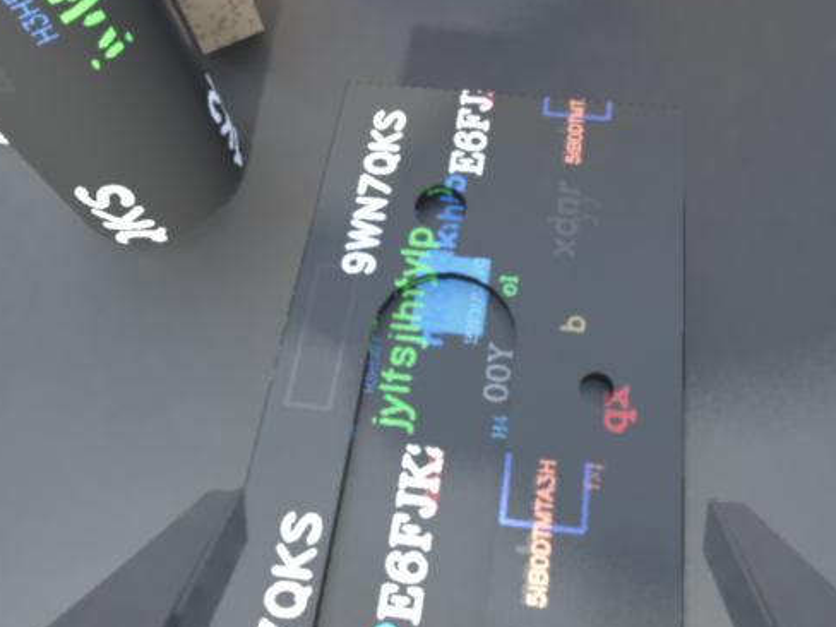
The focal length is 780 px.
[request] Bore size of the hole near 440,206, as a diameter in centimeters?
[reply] 1.2 cm.
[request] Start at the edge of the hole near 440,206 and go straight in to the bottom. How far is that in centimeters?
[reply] 0.5 cm.
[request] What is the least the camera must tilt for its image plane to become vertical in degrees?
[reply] 66 degrees.
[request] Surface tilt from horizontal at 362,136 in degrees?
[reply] 0 degrees.
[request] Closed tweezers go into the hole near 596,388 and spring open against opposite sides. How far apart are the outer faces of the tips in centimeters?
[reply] 0.7 cm.
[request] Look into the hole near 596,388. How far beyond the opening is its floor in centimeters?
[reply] 0.5 cm.
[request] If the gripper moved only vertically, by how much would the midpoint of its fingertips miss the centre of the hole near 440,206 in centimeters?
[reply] 7.4 cm.
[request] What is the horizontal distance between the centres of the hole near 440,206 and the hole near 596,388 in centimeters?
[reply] 5.3 cm.
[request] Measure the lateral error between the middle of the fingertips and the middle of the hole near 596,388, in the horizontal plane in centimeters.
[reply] 3.8 cm.
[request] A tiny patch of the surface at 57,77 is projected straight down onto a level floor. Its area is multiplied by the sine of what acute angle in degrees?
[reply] 0 degrees.
